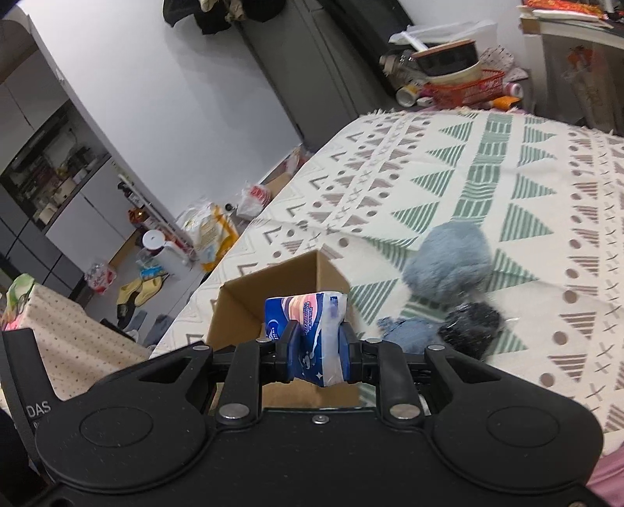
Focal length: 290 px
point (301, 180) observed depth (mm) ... 657
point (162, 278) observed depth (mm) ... 1576
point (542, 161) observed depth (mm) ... 360
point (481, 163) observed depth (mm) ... 433
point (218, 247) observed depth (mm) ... 1357
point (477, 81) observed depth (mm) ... 519
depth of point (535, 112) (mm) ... 547
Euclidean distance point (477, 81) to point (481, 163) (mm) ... 278
